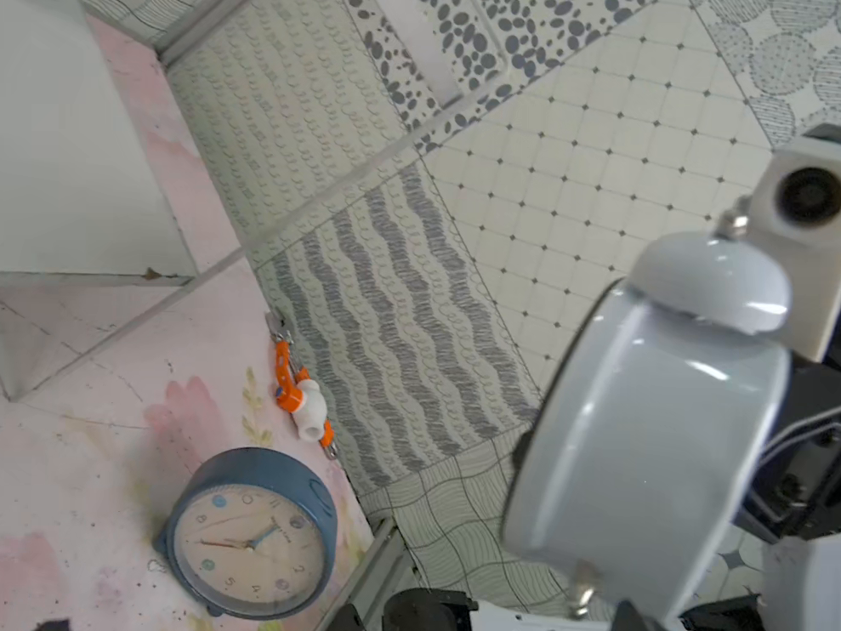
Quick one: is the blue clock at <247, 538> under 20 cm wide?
Yep.

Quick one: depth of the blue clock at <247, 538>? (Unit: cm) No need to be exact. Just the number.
42

